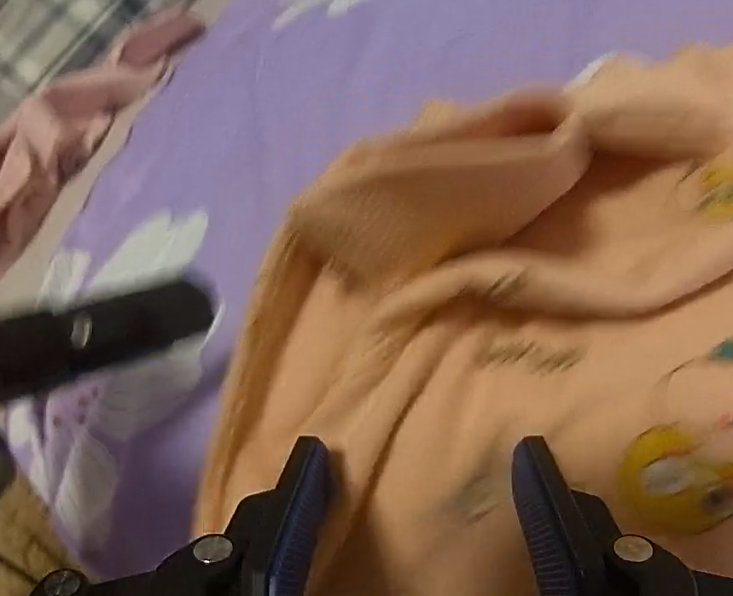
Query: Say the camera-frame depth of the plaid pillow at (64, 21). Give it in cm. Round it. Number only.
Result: 59
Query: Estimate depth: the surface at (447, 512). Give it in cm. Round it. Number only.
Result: 11
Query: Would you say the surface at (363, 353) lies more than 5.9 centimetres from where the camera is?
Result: yes
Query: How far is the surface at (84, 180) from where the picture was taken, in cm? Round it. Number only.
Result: 47
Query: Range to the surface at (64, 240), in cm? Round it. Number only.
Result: 40
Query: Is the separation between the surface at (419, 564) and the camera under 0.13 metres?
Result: yes
